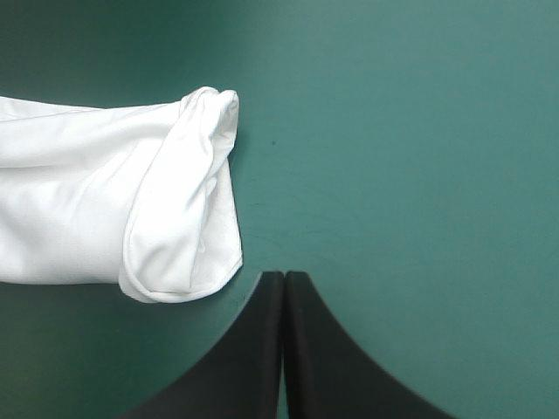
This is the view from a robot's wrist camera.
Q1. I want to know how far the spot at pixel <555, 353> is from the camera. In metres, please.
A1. about 0.30 metres

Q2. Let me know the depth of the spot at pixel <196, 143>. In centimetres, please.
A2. about 37 centimetres

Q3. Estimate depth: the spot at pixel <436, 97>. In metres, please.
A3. about 0.37 metres

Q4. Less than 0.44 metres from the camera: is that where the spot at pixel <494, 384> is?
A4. yes

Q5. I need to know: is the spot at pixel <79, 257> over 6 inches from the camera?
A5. yes

